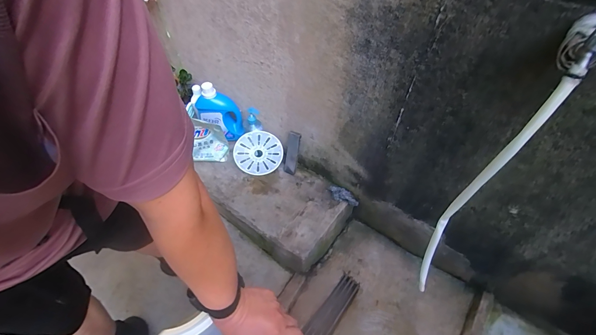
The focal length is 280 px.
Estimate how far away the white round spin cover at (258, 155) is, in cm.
125.7
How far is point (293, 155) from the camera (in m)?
1.255
